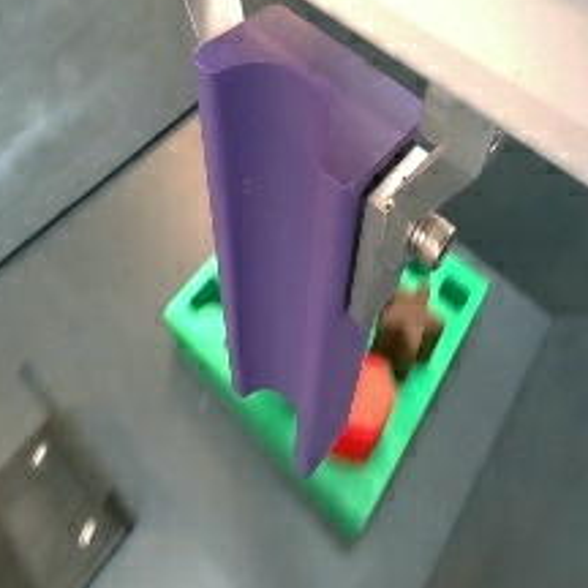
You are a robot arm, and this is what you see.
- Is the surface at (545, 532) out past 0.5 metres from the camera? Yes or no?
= no
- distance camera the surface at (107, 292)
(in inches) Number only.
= 18.4
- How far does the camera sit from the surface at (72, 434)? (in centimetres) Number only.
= 34.0
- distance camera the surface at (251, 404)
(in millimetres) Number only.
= 364
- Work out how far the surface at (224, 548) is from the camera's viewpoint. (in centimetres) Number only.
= 35.9
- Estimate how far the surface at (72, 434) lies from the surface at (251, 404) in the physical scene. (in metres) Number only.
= 0.149
